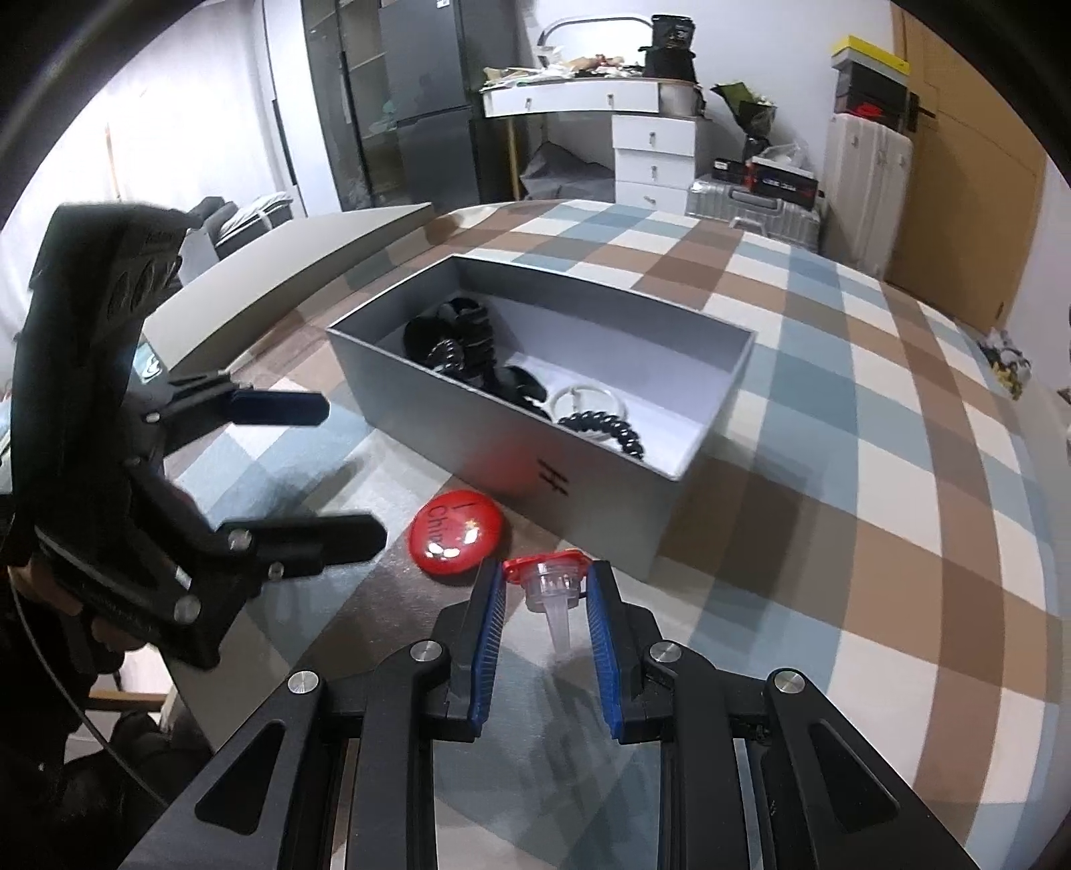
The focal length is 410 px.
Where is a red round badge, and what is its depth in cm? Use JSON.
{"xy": [455, 530], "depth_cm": 16.5}
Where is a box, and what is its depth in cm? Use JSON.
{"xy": [675, 363], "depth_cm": 19.1}
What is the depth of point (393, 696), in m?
0.063
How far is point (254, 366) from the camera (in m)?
0.283
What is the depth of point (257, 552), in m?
0.093
